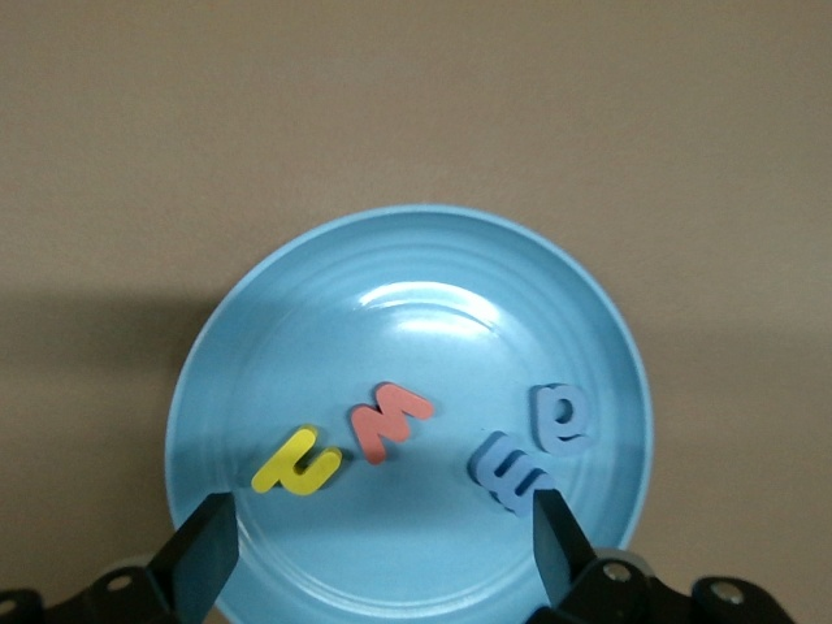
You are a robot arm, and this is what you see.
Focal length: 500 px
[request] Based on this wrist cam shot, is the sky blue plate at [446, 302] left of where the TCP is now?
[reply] No
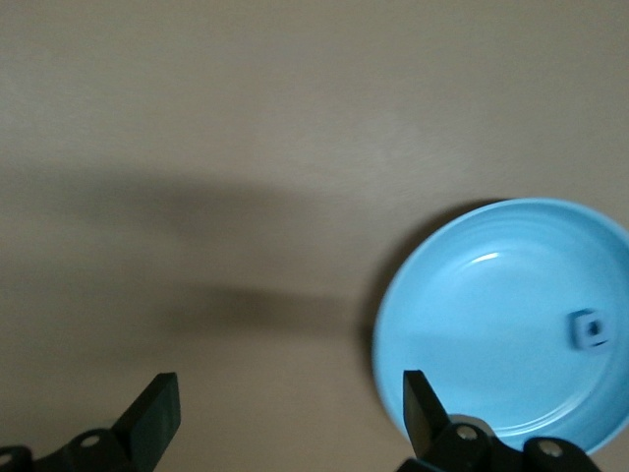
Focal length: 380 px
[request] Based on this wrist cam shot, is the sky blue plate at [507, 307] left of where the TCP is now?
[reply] No
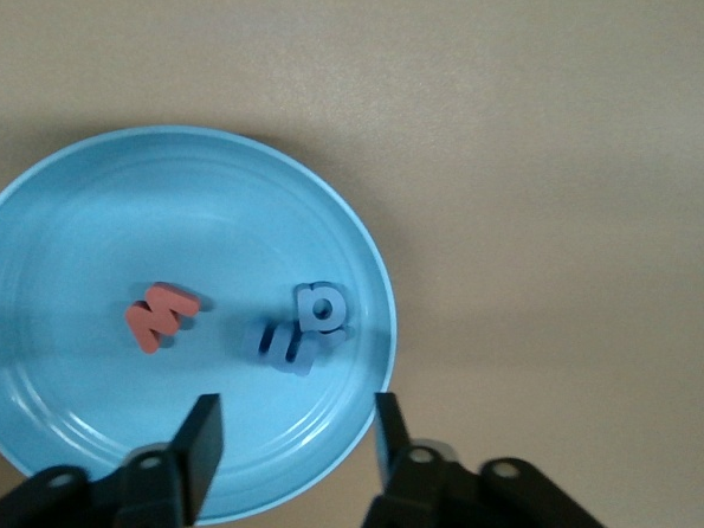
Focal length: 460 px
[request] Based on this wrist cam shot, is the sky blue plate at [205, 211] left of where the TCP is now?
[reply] Yes
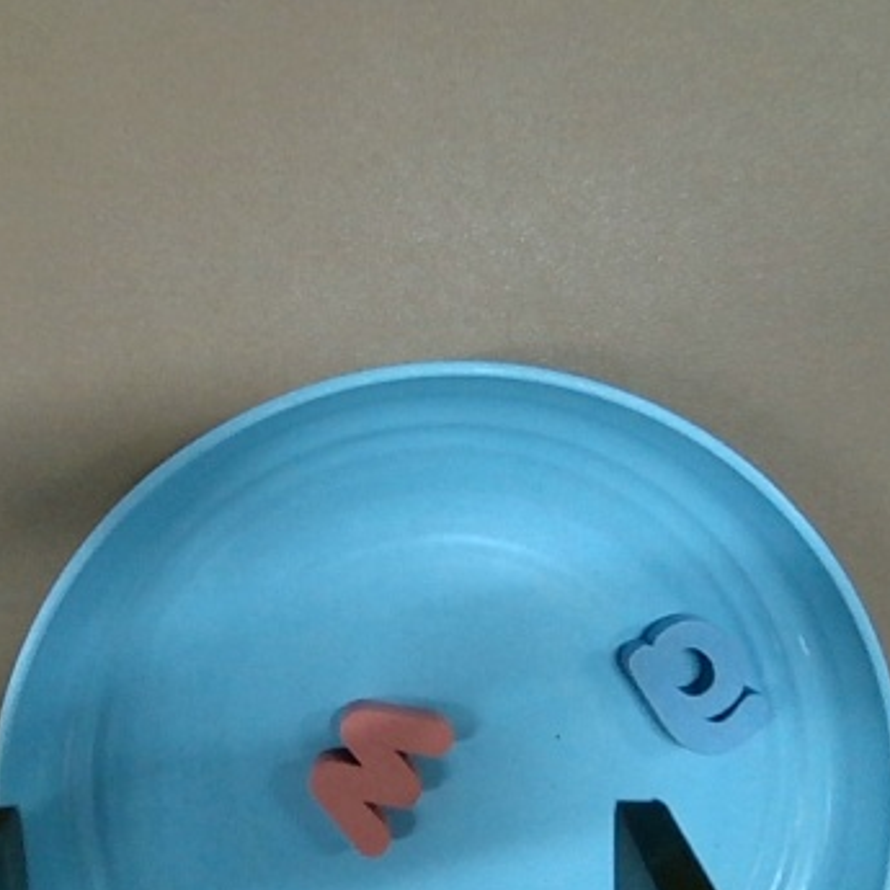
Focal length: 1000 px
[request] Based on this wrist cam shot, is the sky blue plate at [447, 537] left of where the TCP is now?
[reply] No
